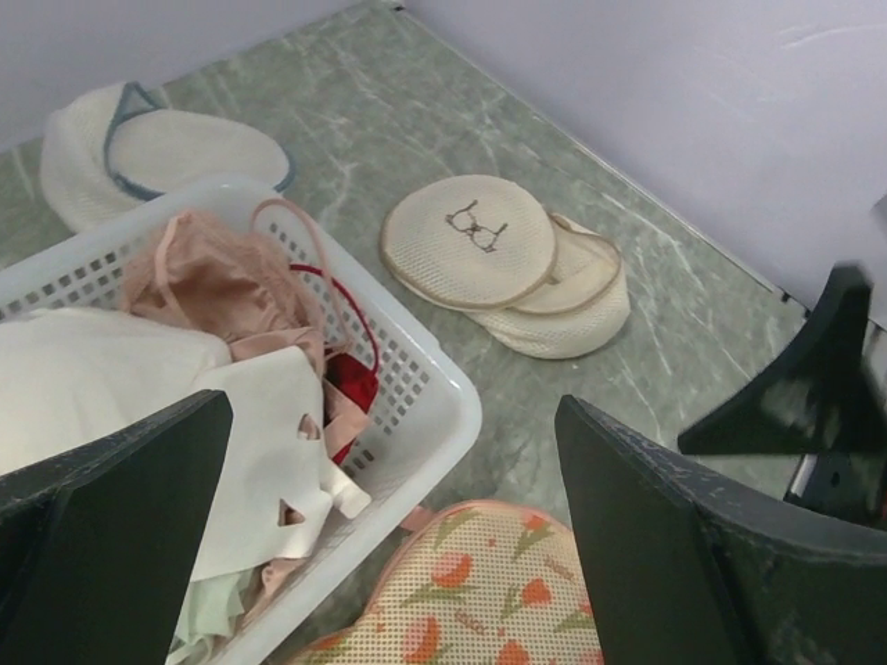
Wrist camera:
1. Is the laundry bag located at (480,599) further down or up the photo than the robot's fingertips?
down
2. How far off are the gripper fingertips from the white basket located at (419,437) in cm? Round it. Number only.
27
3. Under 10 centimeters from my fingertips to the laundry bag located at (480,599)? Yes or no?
no
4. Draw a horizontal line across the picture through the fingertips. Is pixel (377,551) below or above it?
below
